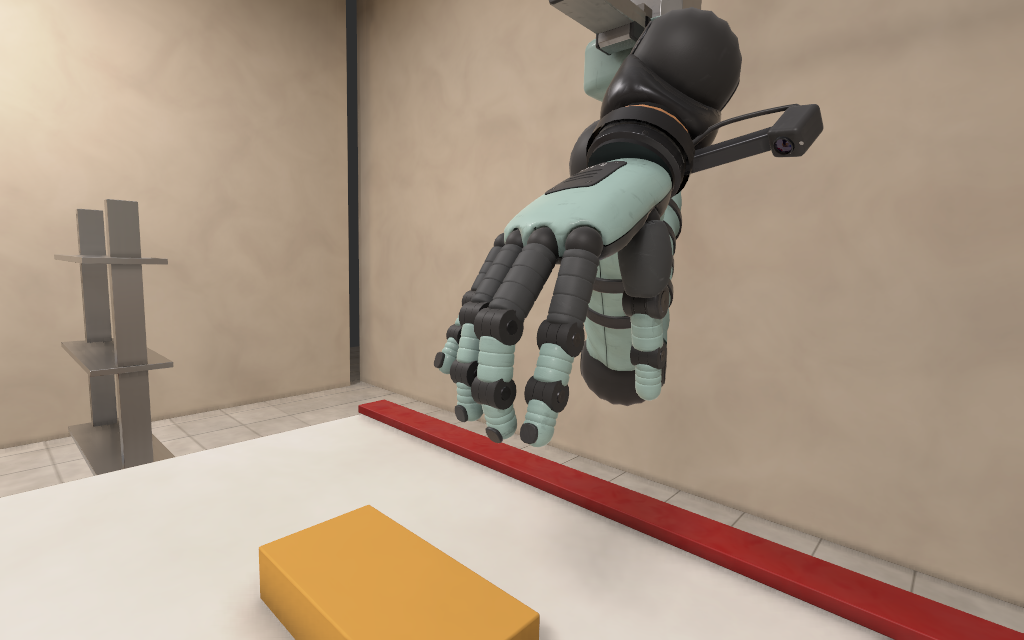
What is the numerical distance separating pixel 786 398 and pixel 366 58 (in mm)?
3866

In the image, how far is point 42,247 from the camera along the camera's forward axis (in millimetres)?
2743

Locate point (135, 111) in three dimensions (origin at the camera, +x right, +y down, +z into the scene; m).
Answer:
(-2.261, -1.252, 2.982)

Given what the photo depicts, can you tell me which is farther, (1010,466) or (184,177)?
(184,177)

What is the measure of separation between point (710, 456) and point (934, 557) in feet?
2.71

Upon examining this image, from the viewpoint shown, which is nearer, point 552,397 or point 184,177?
point 552,397

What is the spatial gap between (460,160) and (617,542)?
311.6 cm

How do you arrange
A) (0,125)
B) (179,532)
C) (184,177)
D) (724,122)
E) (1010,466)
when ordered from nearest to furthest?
1. (724,122)
2. (179,532)
3. (1010,466)
4. (0,125)
5. (184,177)

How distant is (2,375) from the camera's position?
8.784 ft

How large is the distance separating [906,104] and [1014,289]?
719 mm

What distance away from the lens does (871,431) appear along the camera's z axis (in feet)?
6.21

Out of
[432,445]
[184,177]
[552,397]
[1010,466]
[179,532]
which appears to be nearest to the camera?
[552,397]

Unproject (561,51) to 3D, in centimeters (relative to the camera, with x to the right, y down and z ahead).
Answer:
(27.2, -147.3, 272.5)

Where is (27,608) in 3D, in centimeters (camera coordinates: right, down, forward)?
(-40.8, 24.3, 41.9)

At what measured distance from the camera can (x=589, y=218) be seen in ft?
0.75

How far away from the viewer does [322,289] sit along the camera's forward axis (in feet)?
12.99

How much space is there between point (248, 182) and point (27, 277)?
4.359ft

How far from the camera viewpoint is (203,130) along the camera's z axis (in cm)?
325.0

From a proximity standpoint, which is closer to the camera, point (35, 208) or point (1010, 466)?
point (1010, 466)

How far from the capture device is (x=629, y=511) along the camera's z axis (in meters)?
0.58

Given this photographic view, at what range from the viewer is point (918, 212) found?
1.75 m

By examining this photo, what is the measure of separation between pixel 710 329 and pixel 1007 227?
102.4 centimetres

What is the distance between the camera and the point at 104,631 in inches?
15.58
